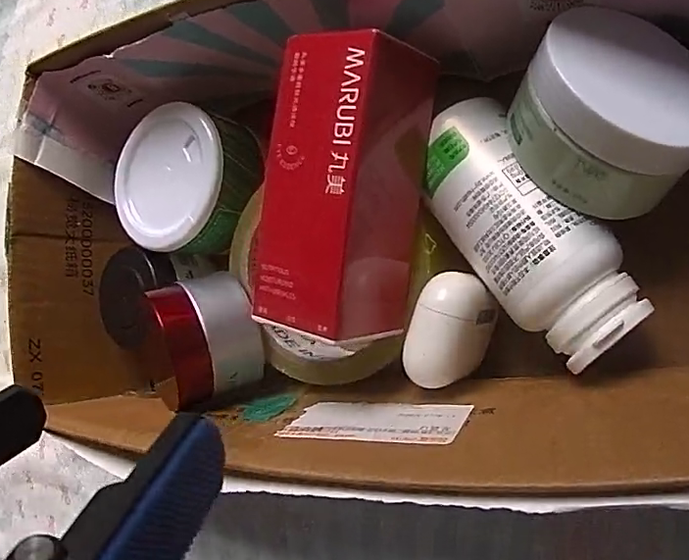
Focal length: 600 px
What's the depth of the white earbud case near (447, 330) in this frame? Give it in cm. 21
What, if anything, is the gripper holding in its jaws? The gripper is not holding anything.
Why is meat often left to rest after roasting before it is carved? Resting lets the juices settle back into the meat so it stays moist when cut.
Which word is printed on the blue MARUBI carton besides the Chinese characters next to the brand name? The MARUBI carton is red rather than blue, and it also has small print that is hard to read.
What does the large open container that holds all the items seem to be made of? It seems to be made of cardboard.
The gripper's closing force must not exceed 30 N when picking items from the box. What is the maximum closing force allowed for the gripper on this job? 30 N
Which one's further back, the white bottle near (523, 228) or the pale green cream jar near (612, 115)? white bottle
